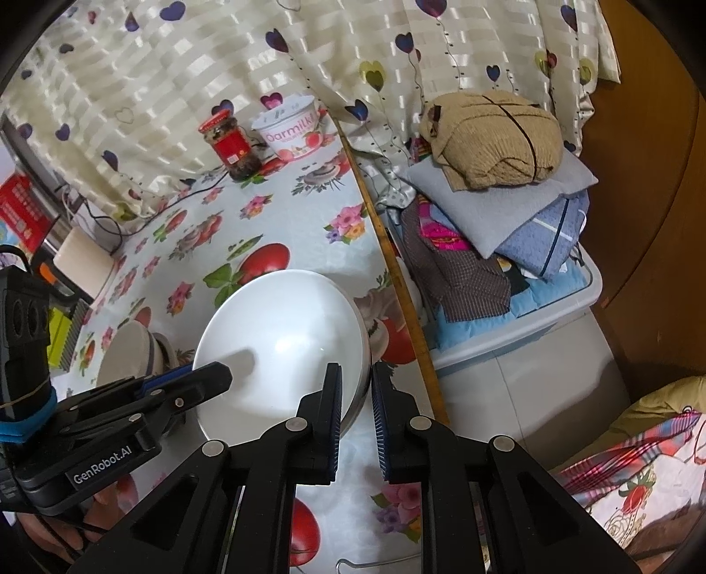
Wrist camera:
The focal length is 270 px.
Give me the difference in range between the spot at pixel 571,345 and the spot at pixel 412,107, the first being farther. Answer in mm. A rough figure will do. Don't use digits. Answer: two hundred seventy-four millimetres
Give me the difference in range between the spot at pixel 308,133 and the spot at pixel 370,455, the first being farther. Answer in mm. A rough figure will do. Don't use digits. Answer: two hundred fourteen millimetres
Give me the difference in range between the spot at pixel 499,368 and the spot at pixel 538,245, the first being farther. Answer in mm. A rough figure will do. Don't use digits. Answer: three hundred seventy-nine millimetres
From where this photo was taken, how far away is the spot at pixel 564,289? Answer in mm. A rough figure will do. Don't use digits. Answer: four hundred fifty millimetres
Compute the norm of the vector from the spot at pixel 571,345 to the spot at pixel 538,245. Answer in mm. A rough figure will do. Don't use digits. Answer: six hundred five millimetres
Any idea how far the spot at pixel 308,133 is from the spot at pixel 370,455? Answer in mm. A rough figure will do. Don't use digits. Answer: four hundred thirty-five millimetres
